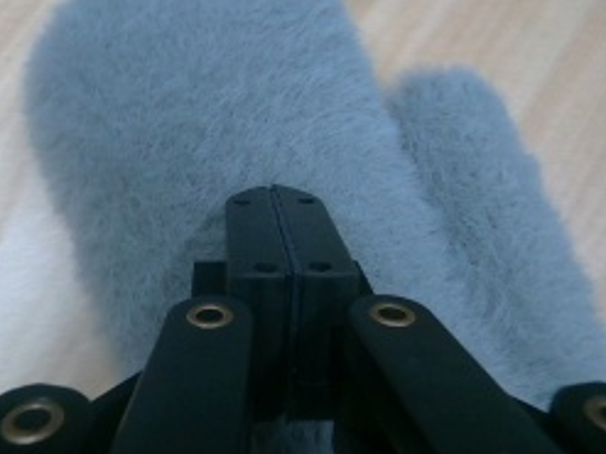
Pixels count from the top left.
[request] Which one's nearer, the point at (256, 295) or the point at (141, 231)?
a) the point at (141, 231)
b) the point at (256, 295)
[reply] b)
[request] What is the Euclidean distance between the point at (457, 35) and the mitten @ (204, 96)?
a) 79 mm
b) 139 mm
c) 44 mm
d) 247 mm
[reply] a)
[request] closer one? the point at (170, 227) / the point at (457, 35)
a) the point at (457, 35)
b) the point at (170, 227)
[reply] b)
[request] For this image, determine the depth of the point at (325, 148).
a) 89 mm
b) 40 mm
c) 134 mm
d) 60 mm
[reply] c)
